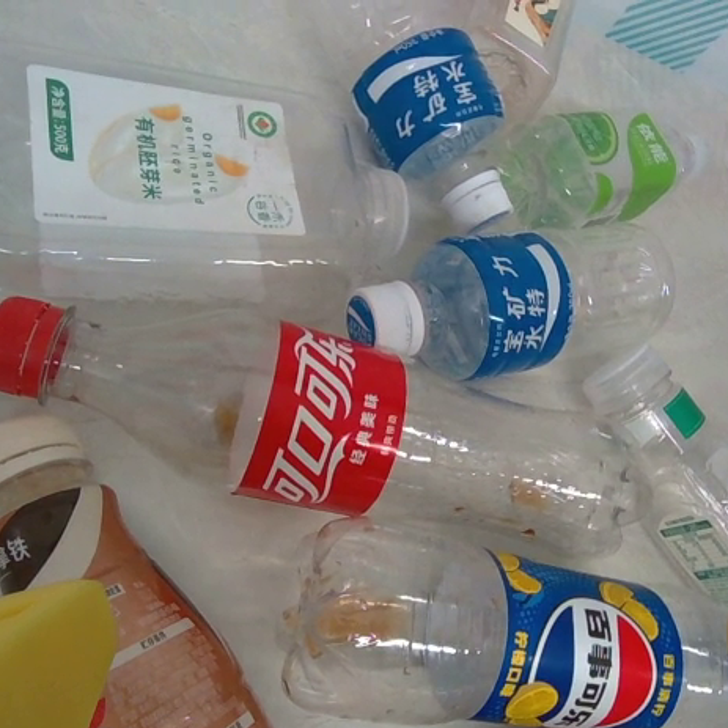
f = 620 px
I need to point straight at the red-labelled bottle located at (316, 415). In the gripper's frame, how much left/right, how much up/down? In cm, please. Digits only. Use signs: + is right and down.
[-3.1, 2.3]
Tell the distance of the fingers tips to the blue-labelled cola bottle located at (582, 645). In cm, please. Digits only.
13.8
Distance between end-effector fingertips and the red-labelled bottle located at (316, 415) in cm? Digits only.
10.9
